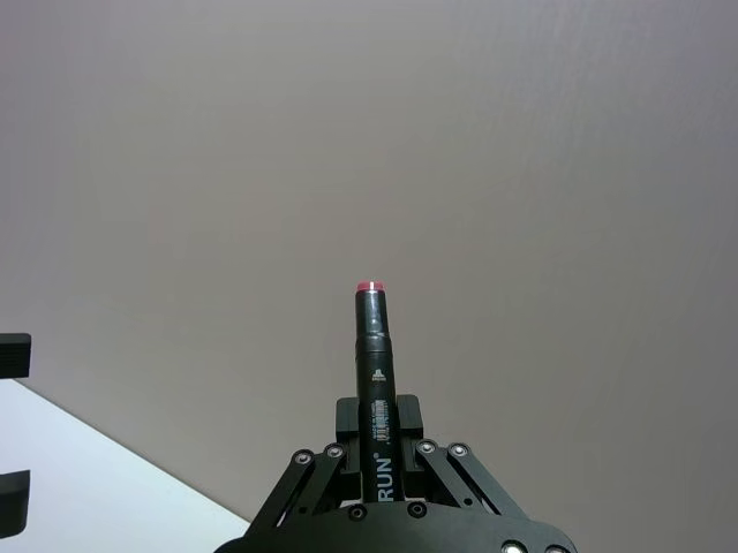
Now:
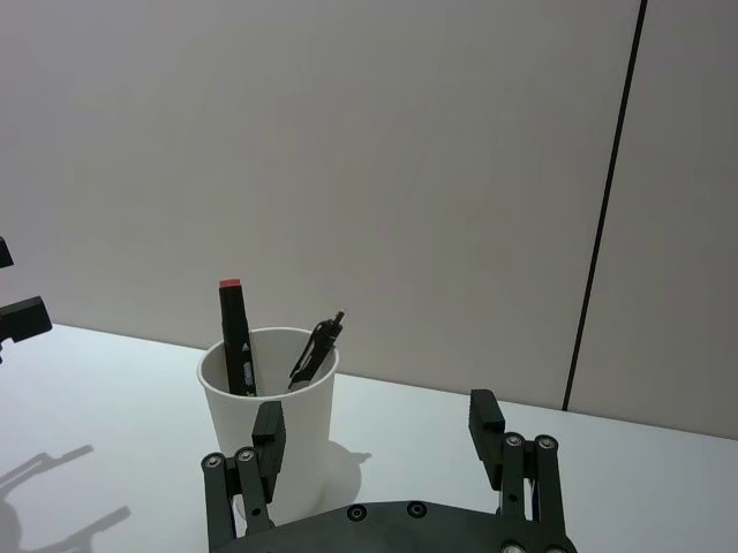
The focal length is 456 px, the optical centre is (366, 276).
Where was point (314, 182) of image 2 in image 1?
[439, 351]
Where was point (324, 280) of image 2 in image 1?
hidden
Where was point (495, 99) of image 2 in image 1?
[734, 322]
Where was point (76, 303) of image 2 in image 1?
[97, 394]
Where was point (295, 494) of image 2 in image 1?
out of view
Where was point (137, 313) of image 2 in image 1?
[160, 432]
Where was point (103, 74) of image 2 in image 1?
[232, 162]
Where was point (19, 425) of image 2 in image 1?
out of view
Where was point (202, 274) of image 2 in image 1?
[256, 414]
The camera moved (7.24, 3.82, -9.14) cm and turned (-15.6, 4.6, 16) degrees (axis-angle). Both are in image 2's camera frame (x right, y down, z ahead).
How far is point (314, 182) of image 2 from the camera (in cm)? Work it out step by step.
Match in image 1: (439, 351)
Lens distortion: small
With the camera's turn undone = (439, 351) rotated by (15.6, -4.6, -16) degrees = (402, 210)
Shift in x = 402 − 314 = 88 px
Pixels from centre = 402 − 366 = 36 px
Depth = (focal length × move right − pixels from centre × move ahead) ÷ shift = (456 × 7.24 − 36 × (-9.14)) ÷ 88 = (3301.44 − (-329.04)) ÷ 88 = 3630.48 ÷ 88 = 41.3 cm
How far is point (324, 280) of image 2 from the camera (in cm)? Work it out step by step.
Match in image 1: hidden, so can't triangulate
Estimated depth ≈ 43.9 cm
